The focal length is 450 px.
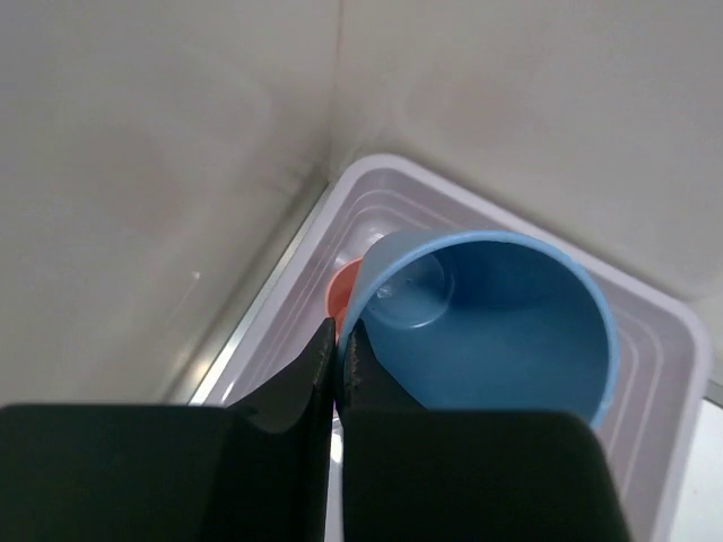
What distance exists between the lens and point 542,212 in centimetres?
42.9

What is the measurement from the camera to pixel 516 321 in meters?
0.176

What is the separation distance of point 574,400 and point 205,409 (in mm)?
137

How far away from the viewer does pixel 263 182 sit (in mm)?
391

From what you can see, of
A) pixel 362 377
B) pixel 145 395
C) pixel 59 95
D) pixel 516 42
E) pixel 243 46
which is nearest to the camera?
pixel 362 377

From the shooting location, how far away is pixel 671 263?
398mm

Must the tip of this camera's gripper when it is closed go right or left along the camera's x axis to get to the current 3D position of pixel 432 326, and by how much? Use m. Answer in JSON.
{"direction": "right", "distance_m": 0.041}

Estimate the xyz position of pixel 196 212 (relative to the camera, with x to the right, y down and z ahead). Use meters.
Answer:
(-0.113, -0.043, 0.302)

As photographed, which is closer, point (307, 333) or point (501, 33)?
point (501, 33)

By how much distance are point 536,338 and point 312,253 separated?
0.856ft

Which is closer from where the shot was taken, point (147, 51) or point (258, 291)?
point (147, 51)

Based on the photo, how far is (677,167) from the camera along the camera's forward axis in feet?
1.004

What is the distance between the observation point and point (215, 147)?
279 millimetres

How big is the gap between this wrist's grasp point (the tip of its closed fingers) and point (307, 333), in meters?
0.340

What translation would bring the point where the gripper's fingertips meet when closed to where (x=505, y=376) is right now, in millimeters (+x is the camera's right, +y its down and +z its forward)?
(62, 23, 22)

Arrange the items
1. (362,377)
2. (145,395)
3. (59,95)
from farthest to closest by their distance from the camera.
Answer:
(145,395) → (59,95) → (362,377)

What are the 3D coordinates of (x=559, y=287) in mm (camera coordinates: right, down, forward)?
(66, 4, 147)

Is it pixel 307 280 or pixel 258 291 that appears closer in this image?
pixel 307 280

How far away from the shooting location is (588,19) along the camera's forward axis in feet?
0.817

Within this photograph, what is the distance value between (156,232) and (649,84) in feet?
1.016

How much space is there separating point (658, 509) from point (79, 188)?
47.9 cm

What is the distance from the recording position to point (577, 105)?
0.302 metres

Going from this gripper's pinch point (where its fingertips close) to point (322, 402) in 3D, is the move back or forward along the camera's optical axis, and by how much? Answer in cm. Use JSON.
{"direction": "back", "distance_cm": 7.0}

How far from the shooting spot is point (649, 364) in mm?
462

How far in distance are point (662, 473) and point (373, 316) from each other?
1.130ft

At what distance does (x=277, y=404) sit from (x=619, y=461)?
475mm

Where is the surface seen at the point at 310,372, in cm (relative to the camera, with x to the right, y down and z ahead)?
(-1.1, 2.1, 9.5)
